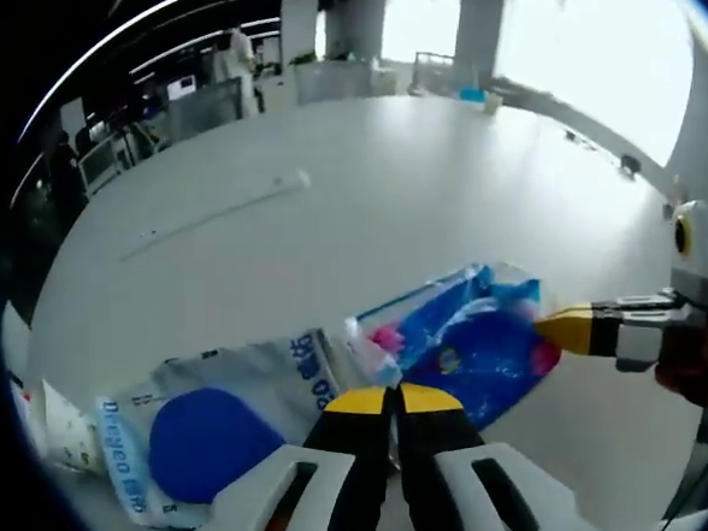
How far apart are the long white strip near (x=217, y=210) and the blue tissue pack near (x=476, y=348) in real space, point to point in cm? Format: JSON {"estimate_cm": 32.2}
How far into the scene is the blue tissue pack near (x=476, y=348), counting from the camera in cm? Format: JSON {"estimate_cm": 14.0}
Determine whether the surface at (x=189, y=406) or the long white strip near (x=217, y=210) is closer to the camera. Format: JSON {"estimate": "surface at (x=189, y=406)"}
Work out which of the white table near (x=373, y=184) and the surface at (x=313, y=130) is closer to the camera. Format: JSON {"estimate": "white table near (x=373, y=184)"}
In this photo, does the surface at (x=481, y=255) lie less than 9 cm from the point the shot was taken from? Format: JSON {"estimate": false}
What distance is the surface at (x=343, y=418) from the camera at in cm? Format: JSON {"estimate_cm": 8.1}
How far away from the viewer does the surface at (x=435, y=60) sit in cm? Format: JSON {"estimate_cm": 118.3}
